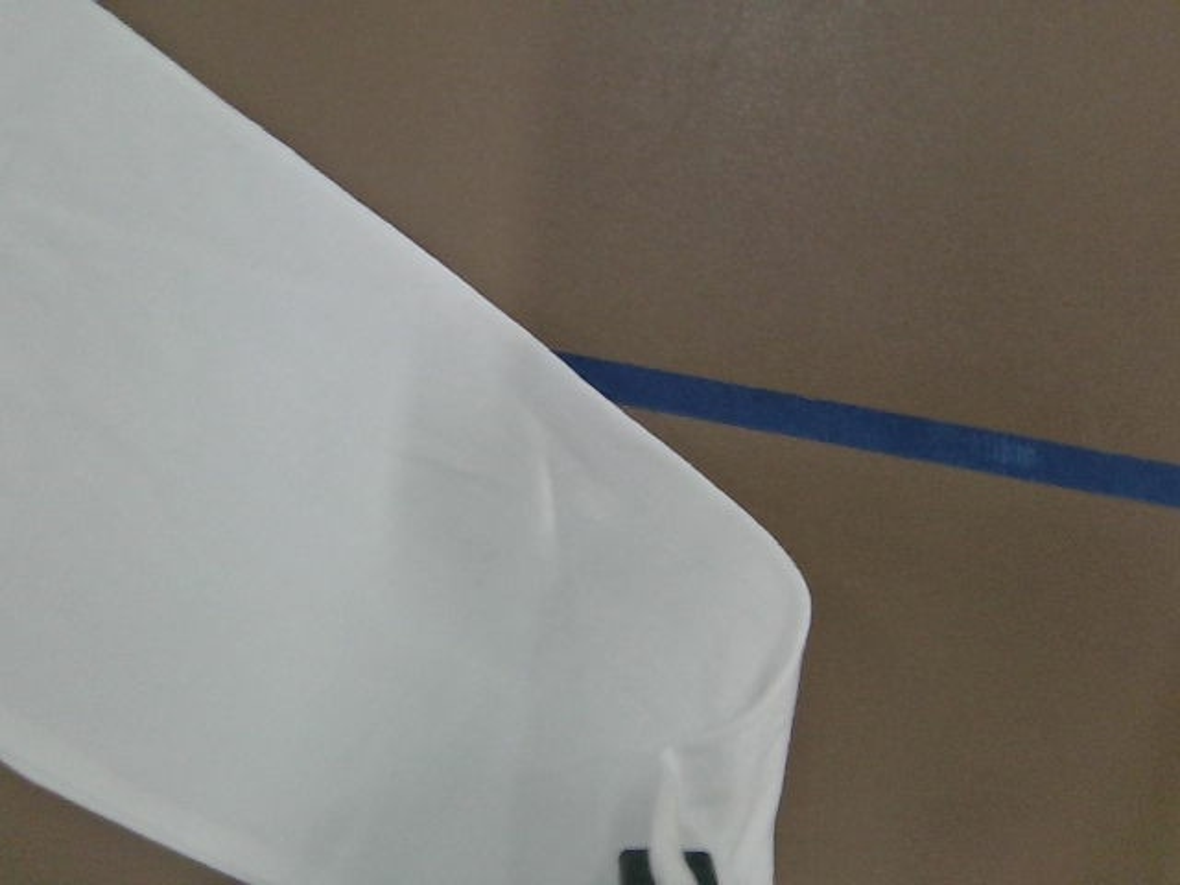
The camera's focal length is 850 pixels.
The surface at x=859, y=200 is 0mm above the work surface.
